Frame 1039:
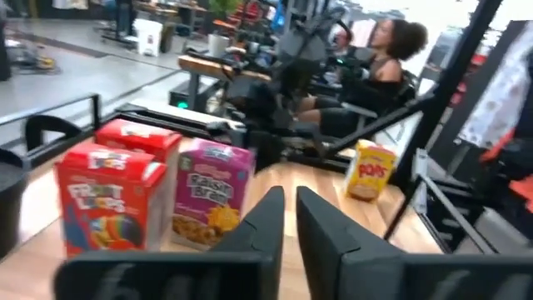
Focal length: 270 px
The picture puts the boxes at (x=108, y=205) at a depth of 22 cm.
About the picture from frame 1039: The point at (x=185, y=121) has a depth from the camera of 71 cm.
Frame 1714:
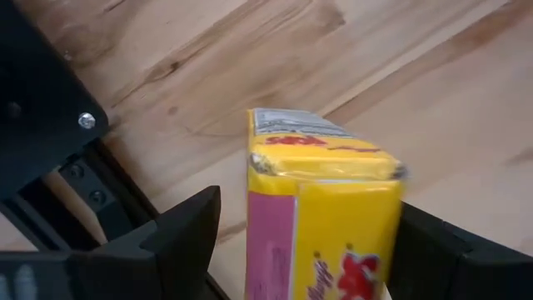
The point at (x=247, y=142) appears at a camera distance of 18 cm.
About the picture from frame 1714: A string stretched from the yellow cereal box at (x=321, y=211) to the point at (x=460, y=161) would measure 18 cm.
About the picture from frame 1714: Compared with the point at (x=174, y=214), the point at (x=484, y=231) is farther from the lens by 13 cm.
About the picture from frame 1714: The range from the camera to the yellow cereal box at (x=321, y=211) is 7 cm.
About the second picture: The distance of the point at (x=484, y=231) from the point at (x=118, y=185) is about 27 cm.
